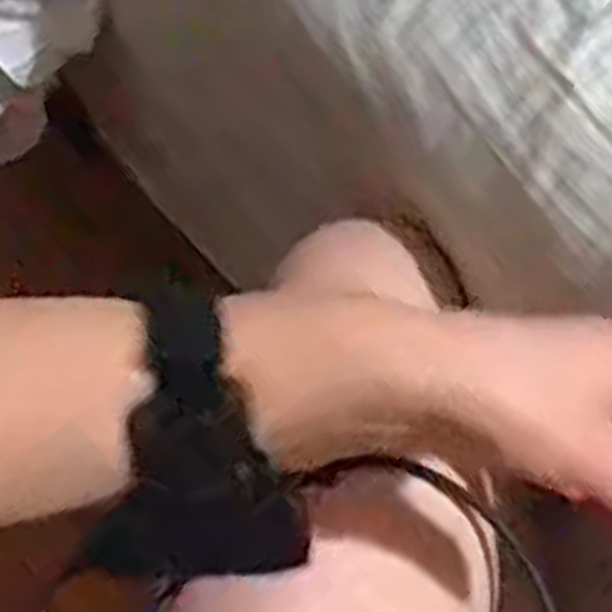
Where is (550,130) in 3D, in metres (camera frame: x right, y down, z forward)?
(0.100, -0.072, 0.478)

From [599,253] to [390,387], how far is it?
139 millimetres

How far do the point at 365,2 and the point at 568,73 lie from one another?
10.8 cm

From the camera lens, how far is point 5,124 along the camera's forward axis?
0.807m

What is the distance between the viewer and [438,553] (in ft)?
1.603

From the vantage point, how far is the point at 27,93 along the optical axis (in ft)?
2.582

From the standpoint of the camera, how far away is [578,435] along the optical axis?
1.285ft

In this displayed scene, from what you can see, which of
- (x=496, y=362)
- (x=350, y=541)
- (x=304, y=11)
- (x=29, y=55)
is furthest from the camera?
(x=29, y=55)

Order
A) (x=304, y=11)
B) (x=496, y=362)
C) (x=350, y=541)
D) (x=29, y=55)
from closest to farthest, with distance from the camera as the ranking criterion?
(x=496, y=362) → (x=350, y=541) → (x=304, y=11) → (x=29, y=55)

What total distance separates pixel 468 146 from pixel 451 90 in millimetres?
26

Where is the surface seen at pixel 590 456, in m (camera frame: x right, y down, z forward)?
(0.095, 0.051, 0.395)

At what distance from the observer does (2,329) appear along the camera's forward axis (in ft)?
1.160

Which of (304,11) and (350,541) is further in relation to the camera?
(304,11)

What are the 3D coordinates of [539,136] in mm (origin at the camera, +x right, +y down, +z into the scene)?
(96, -70, 480)

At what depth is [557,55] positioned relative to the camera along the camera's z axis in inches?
19.25

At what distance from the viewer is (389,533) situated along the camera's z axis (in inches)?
18.95

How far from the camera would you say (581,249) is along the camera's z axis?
0.471m

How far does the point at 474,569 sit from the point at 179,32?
0.390 metres

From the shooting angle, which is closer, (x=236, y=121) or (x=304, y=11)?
(x=304, y=11)

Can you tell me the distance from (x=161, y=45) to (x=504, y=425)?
1.444ft

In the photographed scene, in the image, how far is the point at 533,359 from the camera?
392mm

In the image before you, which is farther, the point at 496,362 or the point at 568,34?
the point at 568,34

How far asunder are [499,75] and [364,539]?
200mm
